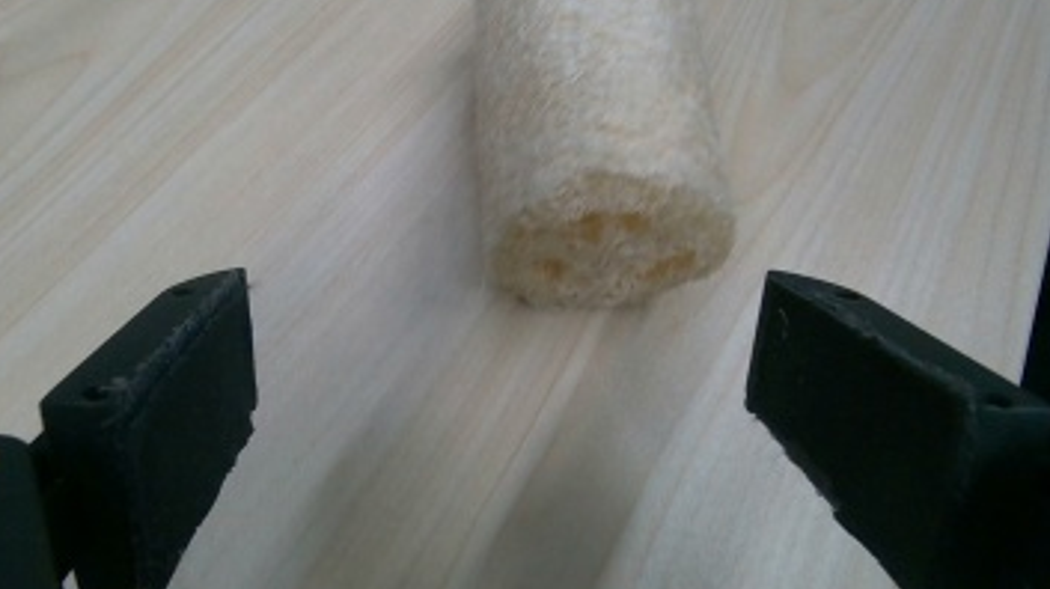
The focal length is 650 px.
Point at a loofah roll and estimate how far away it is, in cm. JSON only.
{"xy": [596, 117], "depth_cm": 10.8}
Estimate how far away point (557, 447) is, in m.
0.129
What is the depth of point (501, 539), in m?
0.120
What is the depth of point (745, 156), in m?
0.165
